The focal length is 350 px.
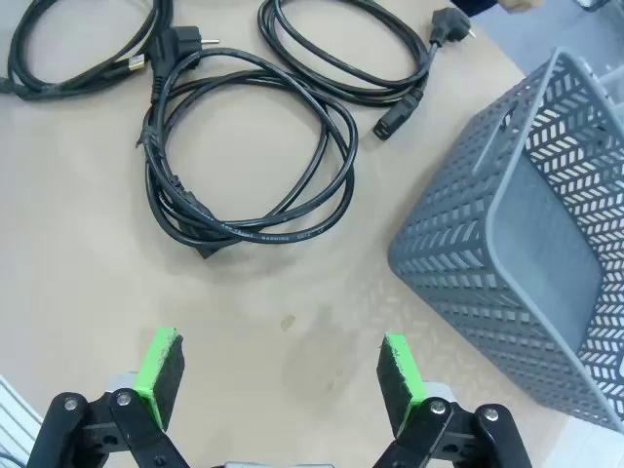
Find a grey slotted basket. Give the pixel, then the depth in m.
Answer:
(526, 245), 0.318 m

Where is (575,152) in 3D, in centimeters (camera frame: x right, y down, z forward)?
(26.4, -8.9, 27.9)

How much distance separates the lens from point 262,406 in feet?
0.785

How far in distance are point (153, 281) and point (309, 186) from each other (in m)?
0.134

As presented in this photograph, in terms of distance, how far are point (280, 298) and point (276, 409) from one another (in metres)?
0.084

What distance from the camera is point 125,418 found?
76 mm

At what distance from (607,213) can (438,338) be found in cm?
25.1

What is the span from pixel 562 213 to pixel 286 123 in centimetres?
32.4

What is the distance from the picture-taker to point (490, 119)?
25.5 centimetres

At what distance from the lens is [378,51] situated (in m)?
0.301

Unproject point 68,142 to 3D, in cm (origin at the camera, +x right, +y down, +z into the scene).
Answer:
(-18.9, -7.6, 22.3)

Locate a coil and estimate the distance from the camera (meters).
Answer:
(255,235), 0.219 meters

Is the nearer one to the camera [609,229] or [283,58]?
[283,58]

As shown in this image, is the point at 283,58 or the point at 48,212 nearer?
the point at 48,212

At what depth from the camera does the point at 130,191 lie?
233 mm

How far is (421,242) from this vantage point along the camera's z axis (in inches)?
9.12

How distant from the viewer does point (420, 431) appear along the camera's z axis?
0.258ft

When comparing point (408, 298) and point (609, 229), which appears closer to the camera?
point (408, 298)

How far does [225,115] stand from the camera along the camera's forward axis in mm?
257
